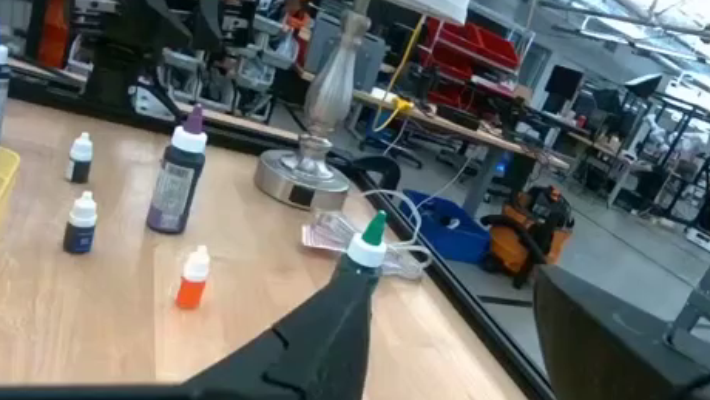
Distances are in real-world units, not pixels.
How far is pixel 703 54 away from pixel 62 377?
17.987ft

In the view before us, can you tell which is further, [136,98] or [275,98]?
[275,98]

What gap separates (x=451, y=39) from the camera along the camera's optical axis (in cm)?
338.9

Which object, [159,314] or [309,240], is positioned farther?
[309,240]

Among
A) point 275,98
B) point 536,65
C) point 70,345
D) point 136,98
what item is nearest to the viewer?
point 70,345

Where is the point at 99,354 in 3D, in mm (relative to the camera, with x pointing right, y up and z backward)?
(-152, -93, -314)

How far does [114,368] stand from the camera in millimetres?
308

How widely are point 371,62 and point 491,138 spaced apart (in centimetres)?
87.3

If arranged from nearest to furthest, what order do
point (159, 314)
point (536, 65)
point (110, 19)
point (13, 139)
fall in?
point (159, 314), point (110, 19), point (13, 139), point (536, 65)

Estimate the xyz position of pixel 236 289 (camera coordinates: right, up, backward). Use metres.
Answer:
(-0.097, -0.075, -0.429)

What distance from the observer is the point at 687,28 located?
4309mm

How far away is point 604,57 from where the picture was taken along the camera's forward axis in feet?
15.07

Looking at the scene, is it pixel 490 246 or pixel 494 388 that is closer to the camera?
pixel 494 388

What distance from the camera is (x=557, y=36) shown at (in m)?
4.67

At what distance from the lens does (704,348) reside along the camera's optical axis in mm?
63

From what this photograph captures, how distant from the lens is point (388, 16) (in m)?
2.94

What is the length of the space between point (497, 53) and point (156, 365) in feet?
11.76

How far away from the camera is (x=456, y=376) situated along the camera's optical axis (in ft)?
1.37

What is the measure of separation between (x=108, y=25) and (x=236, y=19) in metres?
0.13

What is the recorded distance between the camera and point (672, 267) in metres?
3.84

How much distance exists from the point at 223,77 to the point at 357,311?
7.796 ft

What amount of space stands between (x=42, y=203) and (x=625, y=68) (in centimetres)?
517.7

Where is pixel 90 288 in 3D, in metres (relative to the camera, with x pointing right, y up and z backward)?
(-0.184, -0.061, -0.367)
